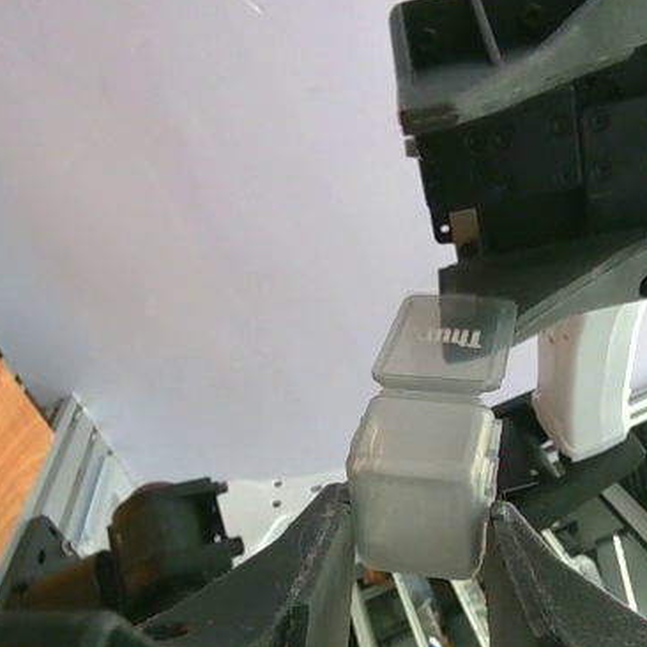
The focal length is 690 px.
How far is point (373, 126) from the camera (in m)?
0.678
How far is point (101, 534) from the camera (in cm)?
62.9
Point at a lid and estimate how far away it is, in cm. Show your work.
Pixel: (451, 340)
Endpoints: (388, 338), (510, 348)
Apparent span = sqrt((510 - 388)**2 + (348 - 338)**2) = 122 px
True span ~ 2.8 cm
Depth = focal length * true span / apparent span = 690 * 2.8 / 122 = 15.8 cm
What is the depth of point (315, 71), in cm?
64.2
